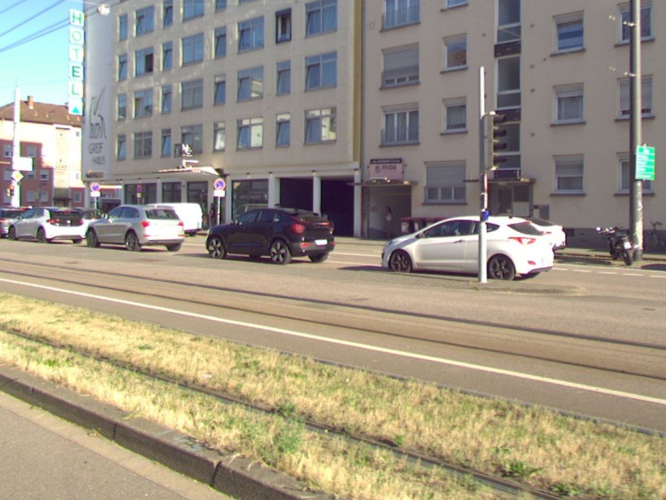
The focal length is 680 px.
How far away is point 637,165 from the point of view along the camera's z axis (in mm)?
20929

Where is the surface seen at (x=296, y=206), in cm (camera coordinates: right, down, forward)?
(-213, -248, 3952)

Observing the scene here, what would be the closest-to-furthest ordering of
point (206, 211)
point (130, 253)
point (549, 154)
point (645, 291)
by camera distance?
point (645, 291) < point (130, 253) < point (549, 154) < point (206, 211)

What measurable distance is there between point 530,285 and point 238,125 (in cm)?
2732

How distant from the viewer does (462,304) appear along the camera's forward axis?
11.2m

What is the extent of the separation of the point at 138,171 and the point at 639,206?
114 feet

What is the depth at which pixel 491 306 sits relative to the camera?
36.2ft

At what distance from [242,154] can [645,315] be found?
31.4 meters

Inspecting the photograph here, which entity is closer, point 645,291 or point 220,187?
point 645,291

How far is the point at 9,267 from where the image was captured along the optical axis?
61.0 feet

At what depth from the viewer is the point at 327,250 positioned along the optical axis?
1954 centimetres

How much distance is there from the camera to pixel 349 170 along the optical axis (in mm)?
33970

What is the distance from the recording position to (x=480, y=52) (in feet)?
94.1

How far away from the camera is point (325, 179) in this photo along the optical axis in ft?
116

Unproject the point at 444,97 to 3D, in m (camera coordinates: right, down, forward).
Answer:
(5.04, -6.65, 30.10)

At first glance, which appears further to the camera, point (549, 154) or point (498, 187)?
point (498, 187)

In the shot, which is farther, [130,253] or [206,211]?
[206,211]

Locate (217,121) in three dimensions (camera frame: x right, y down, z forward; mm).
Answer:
(-6947, -7575, 40735)

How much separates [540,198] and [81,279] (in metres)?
18.5

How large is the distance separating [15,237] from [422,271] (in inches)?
843

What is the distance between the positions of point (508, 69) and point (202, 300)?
2189 cm

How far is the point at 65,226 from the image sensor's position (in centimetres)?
2897

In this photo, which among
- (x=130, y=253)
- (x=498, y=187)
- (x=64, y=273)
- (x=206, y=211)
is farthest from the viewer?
(x=206, y=211)
